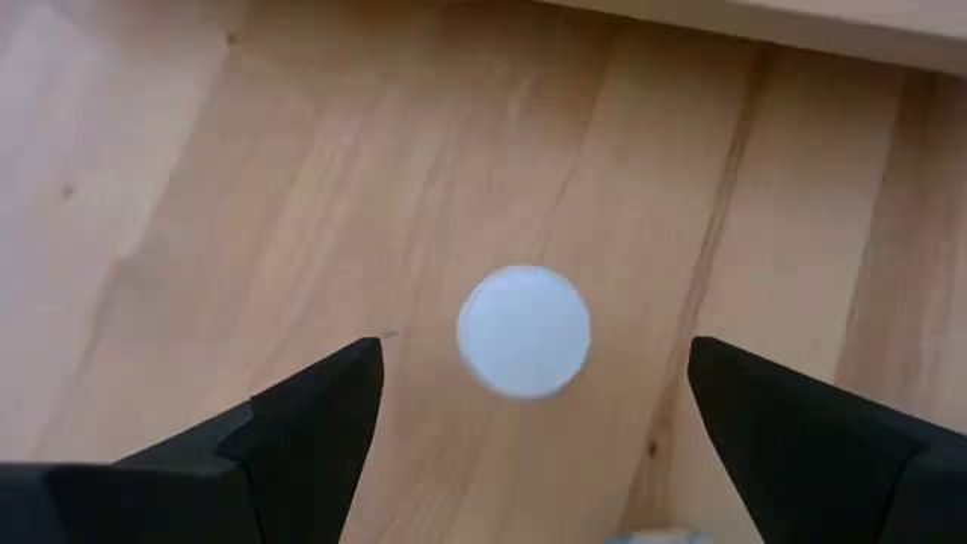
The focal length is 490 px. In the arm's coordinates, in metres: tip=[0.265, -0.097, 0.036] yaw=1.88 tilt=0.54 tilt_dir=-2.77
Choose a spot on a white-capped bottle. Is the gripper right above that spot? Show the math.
White-capped bottle: at (523, 331)
Going straight down, the gripper lands at: (532, 361)
Offset right in the image ≈ -0.002 m
Offset up in the image ≈ 0.006 m
Image right, in the arm's axes = (cos(yaw), sin(yaw)) = (cos(1.88), sin(1.88)) = (-0.304, 0.953)
Image up, in the arm's axes = (-sin(yaw), cos(yaw)) = (-0.953, -0.304)
Move = offset right × image right + offset up × image up = -0.002 × (-0.304, 0.953) + 0.006 × (-0.953, -0.304) = (-0.005, -0.004) m
Goal = tip + move = (0.265, -0.097) + (-0.005, -0.004) = (0.260, -0.101) m
Distance to move = √((-0.005)² + (-0.004)²) = 0.006 m
Lined up (within 0.02 m)? 0.006 < 0.02, so yes
